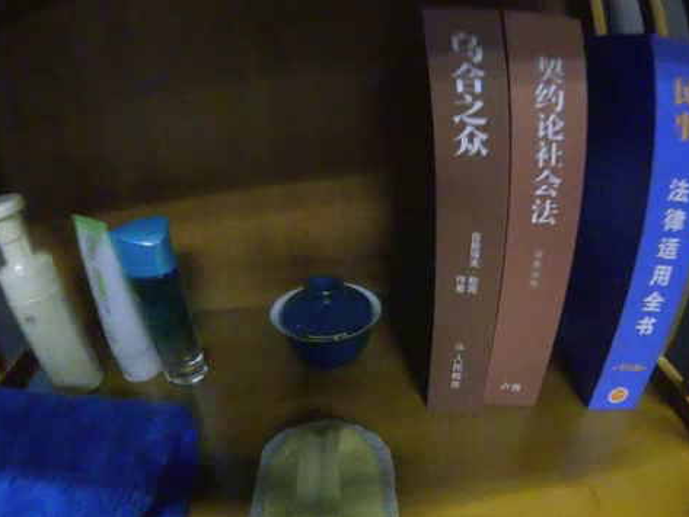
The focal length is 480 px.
Is the small dark blue lidded cup near (324, 324) out past 70cm from the camera? Write 1 for yes and 0 for no.

0

Is the folded blue towel near (22, 490) out past 7.8cm from the camera? Write 1 for yes and 0 for no.

1

Is the surface at (599, 136) out past 34cm from the camera? Write 1 for yes and 0 for no.

0

Is the white pump bottle near (38, 291) out past 20cm from the camera? Write 1 for yes and 0 for no.

1

Is the wooden countertop near (592, 497) out past 10cm from the camera? Write 1 for yes and 0 for no.

1

